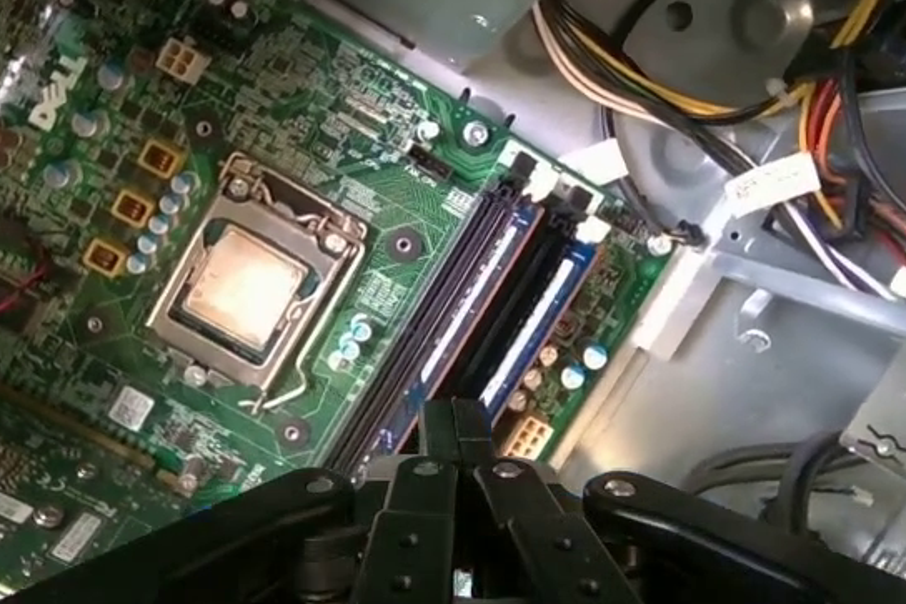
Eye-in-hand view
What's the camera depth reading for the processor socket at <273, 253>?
0.213 m

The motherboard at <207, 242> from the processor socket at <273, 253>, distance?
0.022 m

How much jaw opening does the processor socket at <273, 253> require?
0.049 m

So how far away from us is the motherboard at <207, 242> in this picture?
0.213 m

